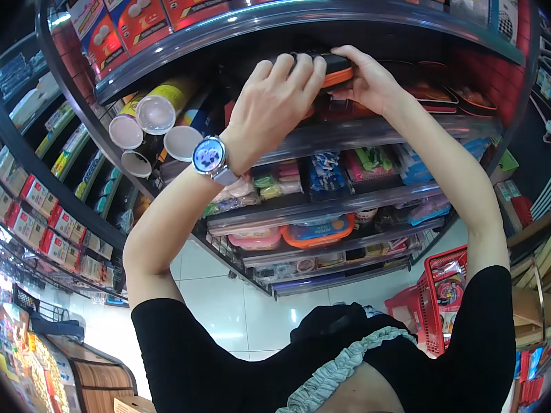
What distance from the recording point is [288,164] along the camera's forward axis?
0.616 meters

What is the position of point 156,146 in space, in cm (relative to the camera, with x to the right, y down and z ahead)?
(-22.2, -11.1, 33.8)

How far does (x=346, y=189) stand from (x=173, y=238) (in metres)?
0.483

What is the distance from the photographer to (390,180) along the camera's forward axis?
0.525m

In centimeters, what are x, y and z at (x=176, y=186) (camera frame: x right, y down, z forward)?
(-11.5, -2.3, 22.7)

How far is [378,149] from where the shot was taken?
21.72 inches

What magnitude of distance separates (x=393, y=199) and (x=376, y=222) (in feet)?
0.618

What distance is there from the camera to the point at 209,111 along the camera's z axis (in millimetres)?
331

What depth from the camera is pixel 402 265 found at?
1.194m

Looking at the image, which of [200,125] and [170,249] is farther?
[200,125]

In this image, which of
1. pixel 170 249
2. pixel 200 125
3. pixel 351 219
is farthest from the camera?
pixel 351 219

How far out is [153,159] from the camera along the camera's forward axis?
0.333 m

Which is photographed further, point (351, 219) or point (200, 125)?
point (351, 219)

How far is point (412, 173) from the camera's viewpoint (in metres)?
0.488

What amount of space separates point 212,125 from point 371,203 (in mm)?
499

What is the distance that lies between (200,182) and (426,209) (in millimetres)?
782

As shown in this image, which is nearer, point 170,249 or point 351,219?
point 170,249

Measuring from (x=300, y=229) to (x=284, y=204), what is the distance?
0.153 meters

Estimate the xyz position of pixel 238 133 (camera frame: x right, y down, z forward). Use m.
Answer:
(-0.041, -0.080, 0.220)

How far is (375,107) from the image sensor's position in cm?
24.5

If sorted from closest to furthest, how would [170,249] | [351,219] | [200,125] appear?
1. [170,249]
2. [200,125]
3. [351,219]

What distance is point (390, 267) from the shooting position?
120.4 centimetres

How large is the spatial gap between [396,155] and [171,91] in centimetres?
58.2
